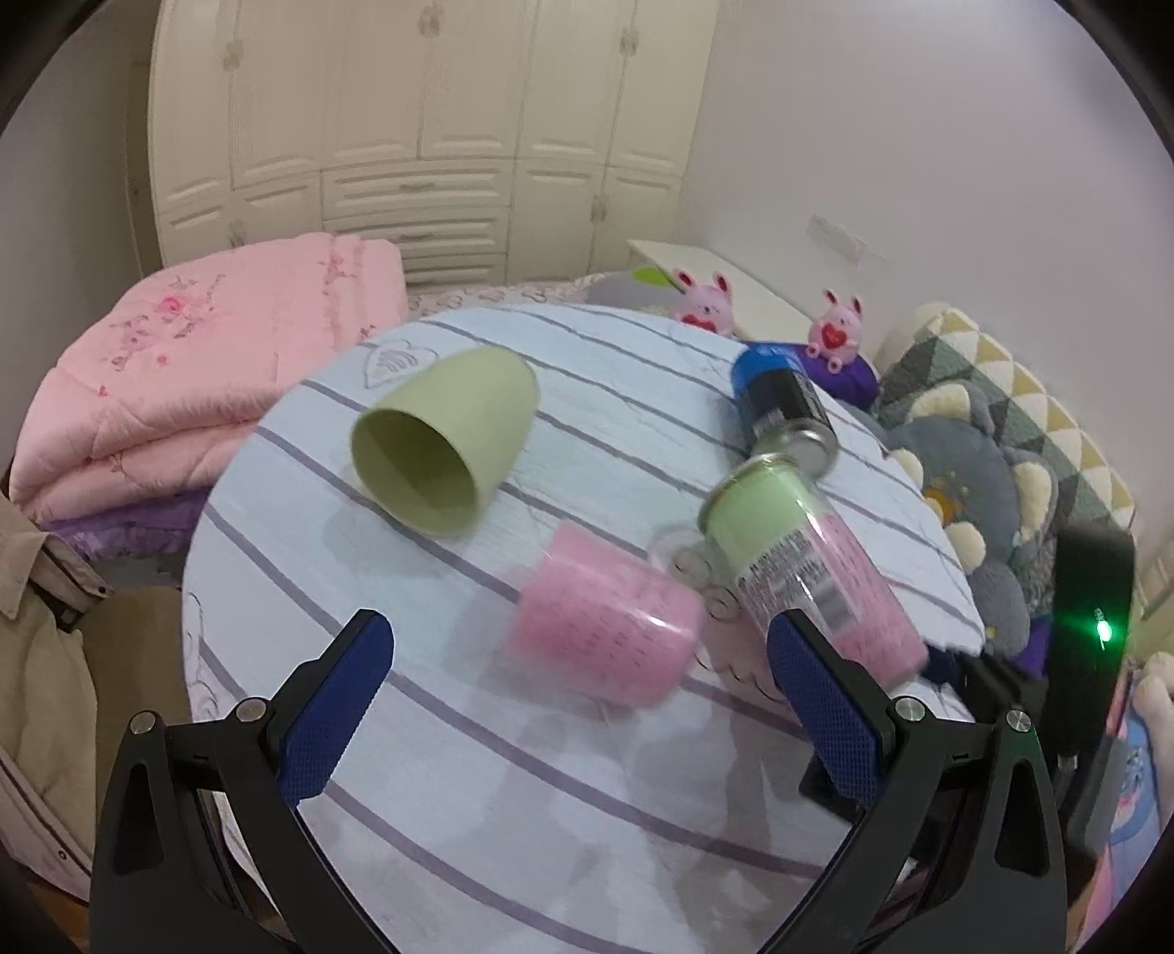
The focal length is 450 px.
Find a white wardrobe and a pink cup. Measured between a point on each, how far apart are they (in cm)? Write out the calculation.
White wardrobe: at (507, 140), depth ≈ 139.8 cm
Pink cup: at (601, 621), depth ≈ 15.5 cm
Offset across the image ≈ 143.4 cm
Depth offset = 139.8 − 15.5 = 124.3 cm
Distance = √(offset across the image² + depth offset²) = √(143.4² + 124.3²) = 189.8 cm
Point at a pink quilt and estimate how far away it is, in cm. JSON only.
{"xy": [205, 365], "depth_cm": 55.7}
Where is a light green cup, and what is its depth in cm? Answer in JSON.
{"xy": [434, 452], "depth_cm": 25.7}
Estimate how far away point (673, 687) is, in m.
0.15
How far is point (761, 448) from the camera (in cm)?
27.7
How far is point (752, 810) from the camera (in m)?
0.15
